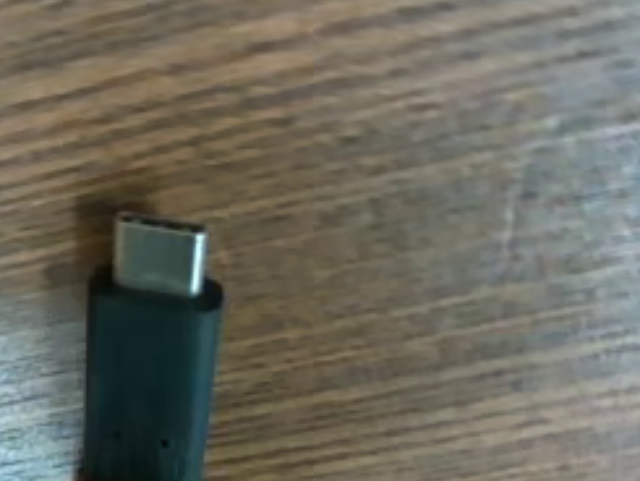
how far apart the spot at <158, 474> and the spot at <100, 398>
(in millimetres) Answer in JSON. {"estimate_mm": 10}
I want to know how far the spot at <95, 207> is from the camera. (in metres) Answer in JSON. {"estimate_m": 0.076}
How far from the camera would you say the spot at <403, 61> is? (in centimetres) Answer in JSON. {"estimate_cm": 7.5}
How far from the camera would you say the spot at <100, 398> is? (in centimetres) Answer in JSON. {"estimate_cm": 8.1}
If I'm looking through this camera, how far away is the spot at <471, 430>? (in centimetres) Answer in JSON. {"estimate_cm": 9.5}
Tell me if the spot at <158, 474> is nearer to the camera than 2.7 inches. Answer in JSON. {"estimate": false}
